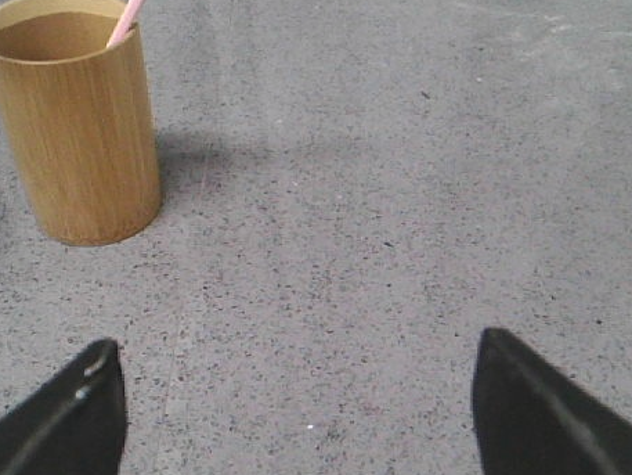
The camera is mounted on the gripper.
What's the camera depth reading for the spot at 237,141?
0.491 meters
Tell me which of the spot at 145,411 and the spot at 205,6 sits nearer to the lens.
The spot at 145,411
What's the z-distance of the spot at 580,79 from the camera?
0.573 meters
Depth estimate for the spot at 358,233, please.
0.432 meters
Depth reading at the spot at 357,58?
0.582 meters
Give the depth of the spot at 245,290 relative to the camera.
0.394 meters
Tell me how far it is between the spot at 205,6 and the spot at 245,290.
0.351 meters
